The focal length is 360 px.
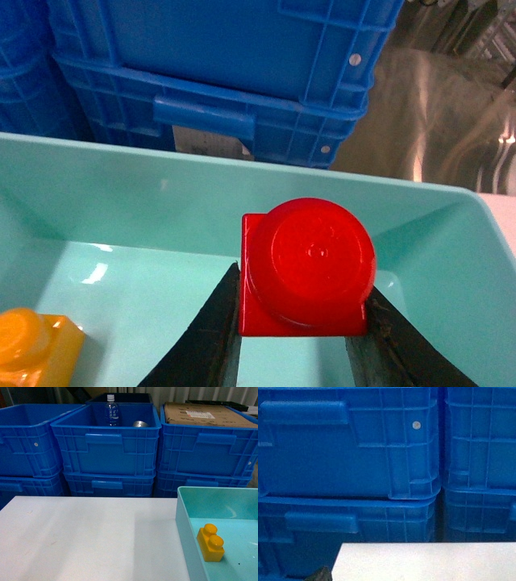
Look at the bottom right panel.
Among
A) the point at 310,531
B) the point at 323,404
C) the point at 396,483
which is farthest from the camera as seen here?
the point at 310,531

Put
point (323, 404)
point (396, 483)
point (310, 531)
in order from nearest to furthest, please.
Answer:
point (323, 404)
point (396, 483)
point (310, 531)

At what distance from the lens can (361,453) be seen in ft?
1.563

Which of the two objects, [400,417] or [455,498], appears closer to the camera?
[400,417]

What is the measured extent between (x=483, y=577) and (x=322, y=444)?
264 millimetres

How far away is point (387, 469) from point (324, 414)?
102 millimetres

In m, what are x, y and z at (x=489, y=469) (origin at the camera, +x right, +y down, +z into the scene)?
(0.144, -0.021, 0.496)

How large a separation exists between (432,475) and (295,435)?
182 millimetres

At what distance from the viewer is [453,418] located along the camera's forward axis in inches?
18.57

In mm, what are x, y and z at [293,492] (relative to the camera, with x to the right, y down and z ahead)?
(-129, 12, 531)

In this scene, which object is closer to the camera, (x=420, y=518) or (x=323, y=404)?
(x=323, y=404)

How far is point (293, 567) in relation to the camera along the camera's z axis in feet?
1.969

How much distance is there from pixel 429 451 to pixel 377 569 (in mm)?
166

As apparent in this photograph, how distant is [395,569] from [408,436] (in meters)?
0.169

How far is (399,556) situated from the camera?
1.583ft

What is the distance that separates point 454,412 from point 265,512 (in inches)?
11.94

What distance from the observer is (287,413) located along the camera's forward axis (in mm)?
452

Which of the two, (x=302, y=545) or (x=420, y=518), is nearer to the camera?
(x=420, y=518)

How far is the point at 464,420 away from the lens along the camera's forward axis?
0.469 m

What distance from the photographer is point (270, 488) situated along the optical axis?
0.535 metres

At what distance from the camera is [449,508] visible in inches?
21.44

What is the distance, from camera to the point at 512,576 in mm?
428

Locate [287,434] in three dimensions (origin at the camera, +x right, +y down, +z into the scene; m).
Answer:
(-0.122, -0.062, 0.481)
